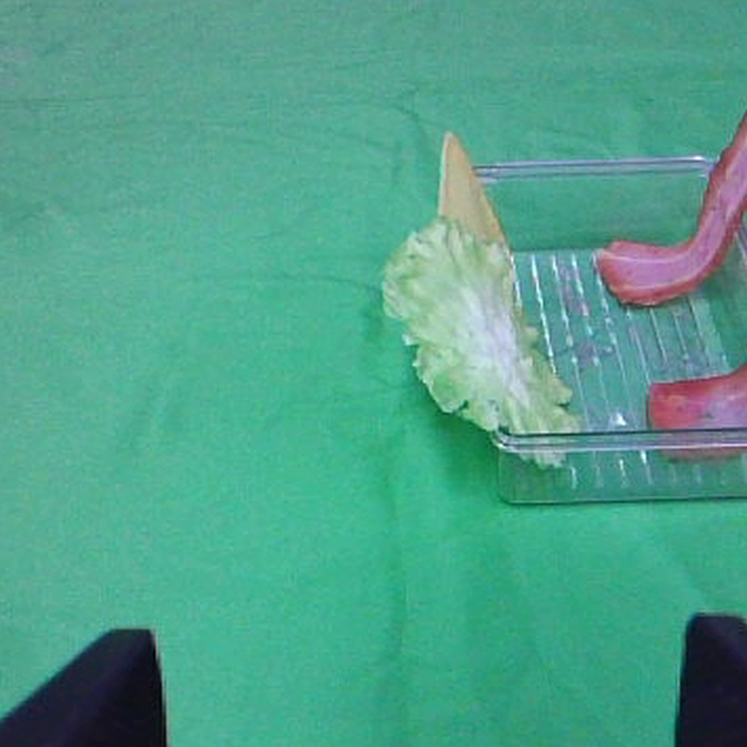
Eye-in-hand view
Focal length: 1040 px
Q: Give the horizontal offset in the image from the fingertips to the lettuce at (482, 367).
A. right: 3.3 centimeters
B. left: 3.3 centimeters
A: A. right: 3.3 centimeters
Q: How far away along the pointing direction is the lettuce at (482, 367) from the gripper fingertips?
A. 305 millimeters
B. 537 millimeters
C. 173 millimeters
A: A. 305 millimeters
